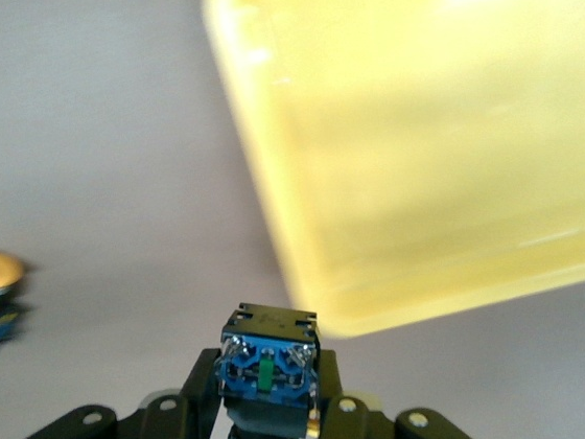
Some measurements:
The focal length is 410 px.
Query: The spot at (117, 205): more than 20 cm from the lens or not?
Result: Yes.
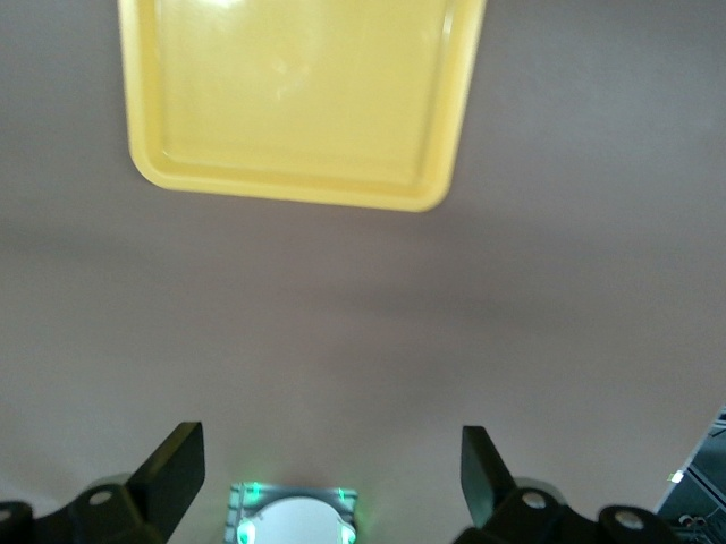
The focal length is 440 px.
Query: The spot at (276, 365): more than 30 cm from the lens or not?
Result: Yes.
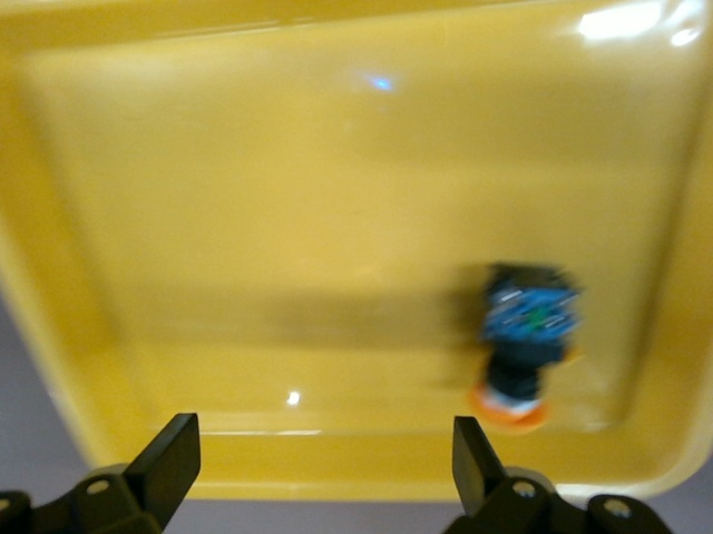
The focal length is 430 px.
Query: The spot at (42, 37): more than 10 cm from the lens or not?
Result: Yes.
